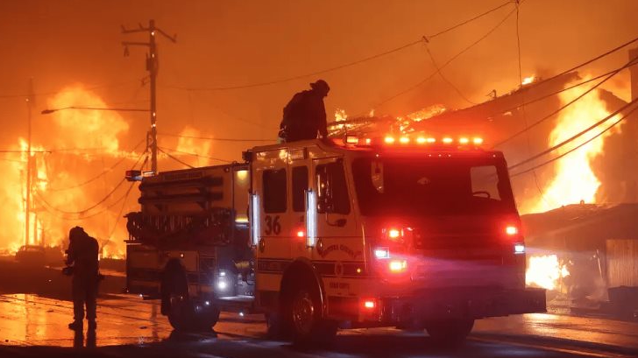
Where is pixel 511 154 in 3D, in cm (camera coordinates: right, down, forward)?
(970, -124, 4807)

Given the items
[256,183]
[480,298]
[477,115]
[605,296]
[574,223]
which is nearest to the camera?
[480,298]

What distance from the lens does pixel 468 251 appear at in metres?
12.0

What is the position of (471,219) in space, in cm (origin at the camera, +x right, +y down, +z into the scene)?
(195, 52, 1222)

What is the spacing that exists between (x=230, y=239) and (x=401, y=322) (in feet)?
13.5

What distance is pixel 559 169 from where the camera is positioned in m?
48.2

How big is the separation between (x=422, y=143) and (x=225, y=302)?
427cm

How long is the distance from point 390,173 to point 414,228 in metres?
0.85

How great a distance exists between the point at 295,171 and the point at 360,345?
2.73m

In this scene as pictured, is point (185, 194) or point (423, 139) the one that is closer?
point (423, 139)

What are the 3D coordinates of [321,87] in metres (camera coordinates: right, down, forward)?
(0.03, -1.37, 14.24)

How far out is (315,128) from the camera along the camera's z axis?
13933 mm

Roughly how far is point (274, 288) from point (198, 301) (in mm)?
2433

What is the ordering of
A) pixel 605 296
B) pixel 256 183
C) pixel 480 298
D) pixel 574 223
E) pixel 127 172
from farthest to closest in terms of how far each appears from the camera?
pixel 574 223
pixel 605 296
pixel 127 172
pixel 256 183
pixel 480 298

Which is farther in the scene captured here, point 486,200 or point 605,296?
point 605,296

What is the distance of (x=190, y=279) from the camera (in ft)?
51.8

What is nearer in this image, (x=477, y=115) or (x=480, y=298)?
(x=480, y=298)

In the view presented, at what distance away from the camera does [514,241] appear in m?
12.5

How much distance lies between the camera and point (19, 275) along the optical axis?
43.5 m

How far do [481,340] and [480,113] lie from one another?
1247 inches

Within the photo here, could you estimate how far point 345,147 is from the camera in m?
12.2

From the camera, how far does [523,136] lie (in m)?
48.0

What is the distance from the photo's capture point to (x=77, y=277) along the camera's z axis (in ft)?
56.4
